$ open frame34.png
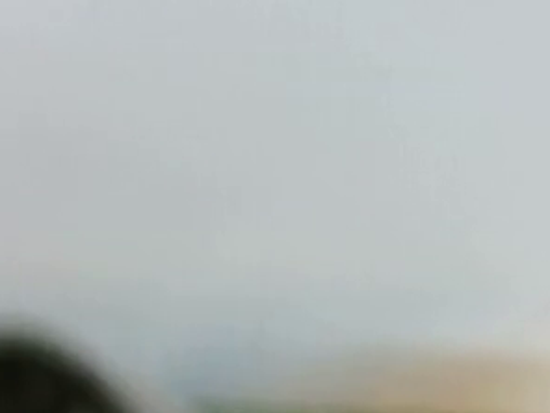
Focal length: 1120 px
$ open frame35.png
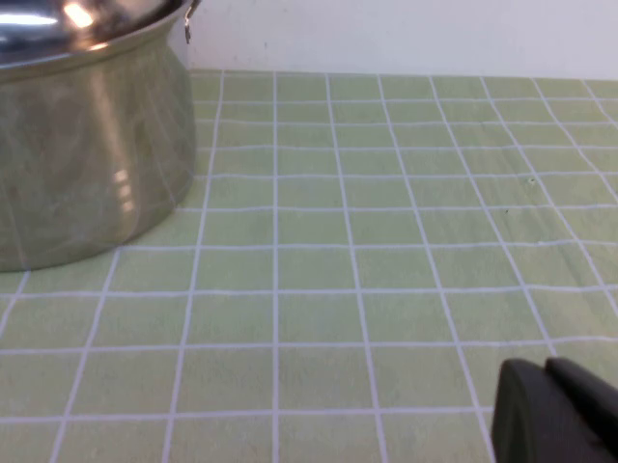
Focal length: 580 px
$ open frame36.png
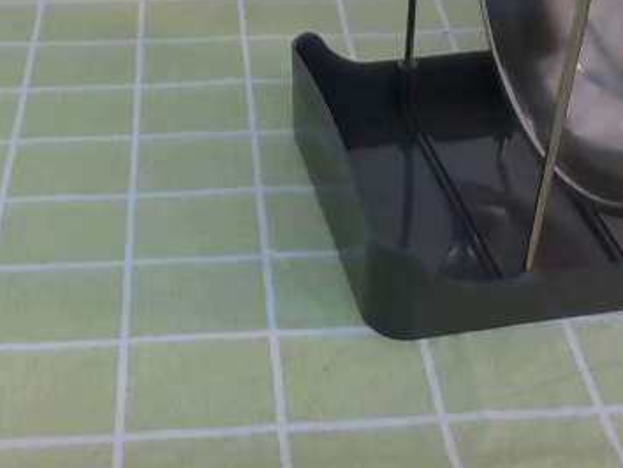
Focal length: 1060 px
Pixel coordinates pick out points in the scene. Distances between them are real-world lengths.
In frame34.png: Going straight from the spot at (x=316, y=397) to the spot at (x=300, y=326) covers 6.5cm.
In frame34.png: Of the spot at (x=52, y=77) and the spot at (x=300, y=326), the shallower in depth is the spot at (x=52, y=77).
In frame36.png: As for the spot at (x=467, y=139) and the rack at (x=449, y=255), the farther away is the spot at (x=467, y=139).
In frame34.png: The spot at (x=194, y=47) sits 42.5cm from the camera.
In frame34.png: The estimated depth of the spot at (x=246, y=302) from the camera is 53.5cm.
